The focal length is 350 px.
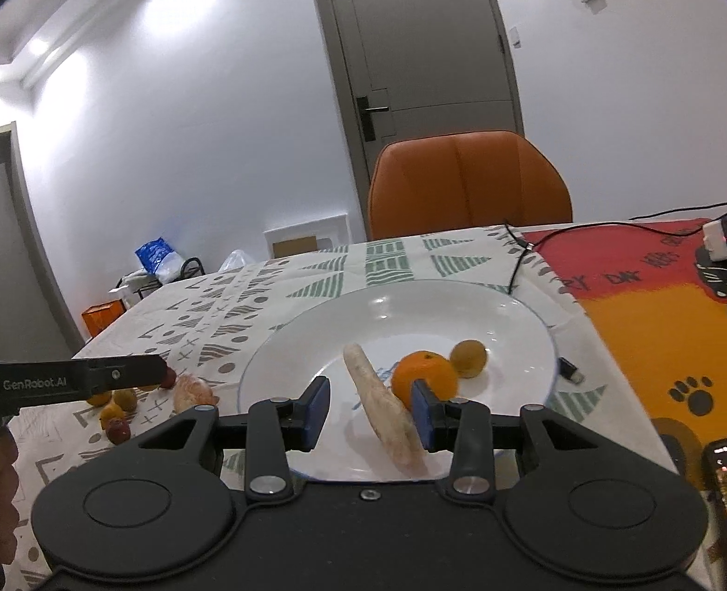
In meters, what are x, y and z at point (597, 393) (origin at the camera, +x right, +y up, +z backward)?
(0.149, -0.062, -0.179)

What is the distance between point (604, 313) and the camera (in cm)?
26.4

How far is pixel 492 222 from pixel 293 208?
121.0cm

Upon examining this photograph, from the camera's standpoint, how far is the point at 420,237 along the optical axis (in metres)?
0.529

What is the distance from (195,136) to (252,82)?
0.429 m

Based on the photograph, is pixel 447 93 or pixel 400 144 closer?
pixel 400 144

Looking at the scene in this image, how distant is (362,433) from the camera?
0.657ft

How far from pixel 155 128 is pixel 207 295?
67.20 inches

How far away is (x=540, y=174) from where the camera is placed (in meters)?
0.682

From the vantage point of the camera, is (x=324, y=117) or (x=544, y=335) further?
(x=324, y=117)

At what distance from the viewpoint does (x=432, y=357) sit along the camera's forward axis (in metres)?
0.202

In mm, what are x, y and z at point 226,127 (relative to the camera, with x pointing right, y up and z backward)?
(-719, 880, -1560)

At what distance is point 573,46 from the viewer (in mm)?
765

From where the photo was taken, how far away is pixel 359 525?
0.153ft

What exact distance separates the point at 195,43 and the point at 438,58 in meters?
1.280

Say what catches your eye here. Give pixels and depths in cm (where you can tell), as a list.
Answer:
- plate [407, 307]: 29.0 cm
- peeled pomelo segment [384, 409]
- small yellow-green fruit [469, 358]: 21.6 cm
- phone [723, 465]
- black cable [526, 249]

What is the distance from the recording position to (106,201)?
174.9 cm

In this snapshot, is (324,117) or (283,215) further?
(283,215)
